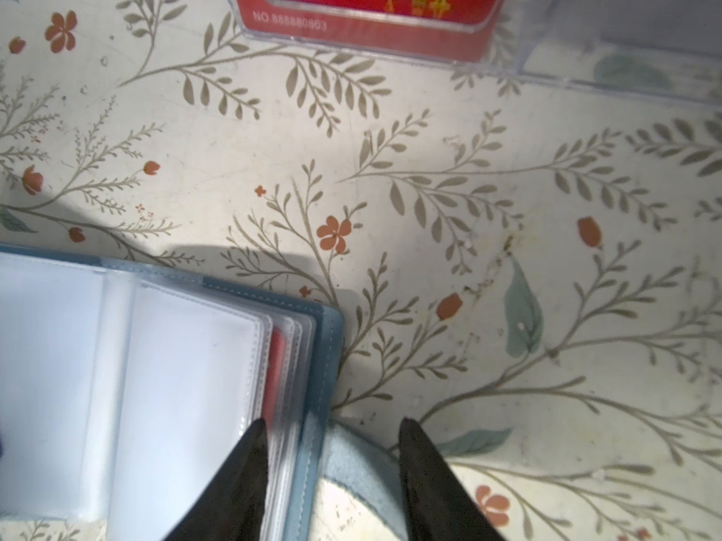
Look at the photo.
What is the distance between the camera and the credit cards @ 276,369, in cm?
Approximately 10 cm
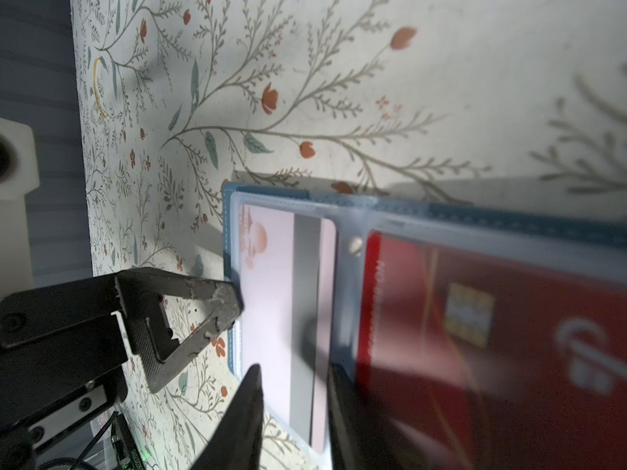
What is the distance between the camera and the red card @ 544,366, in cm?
Approximately 6 cm
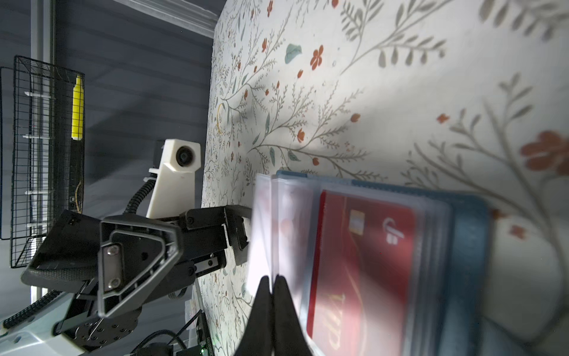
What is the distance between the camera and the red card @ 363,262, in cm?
Approximately 10 cm
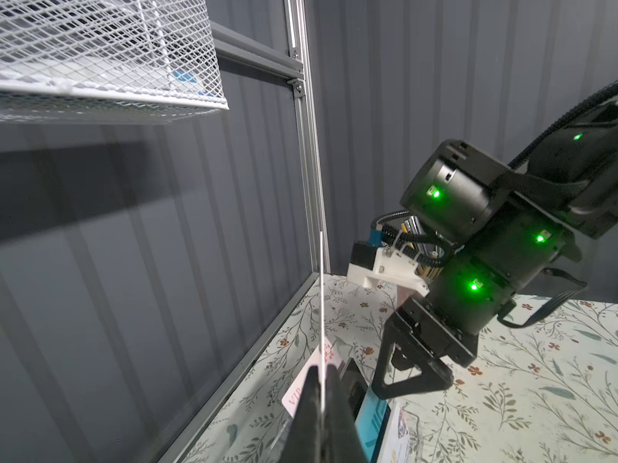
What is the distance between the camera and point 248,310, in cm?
Approximately 48 cm
